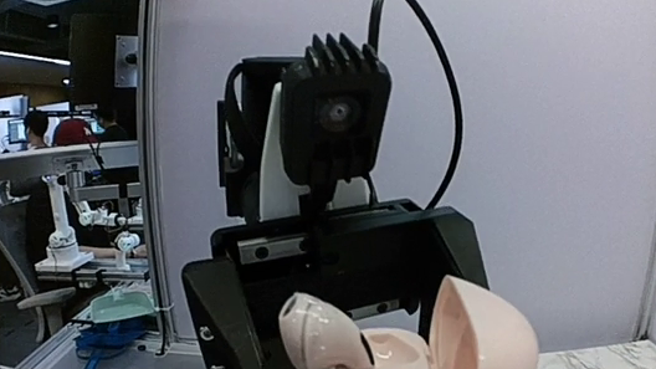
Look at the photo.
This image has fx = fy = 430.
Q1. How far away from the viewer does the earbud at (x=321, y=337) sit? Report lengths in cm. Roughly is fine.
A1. 8 cm

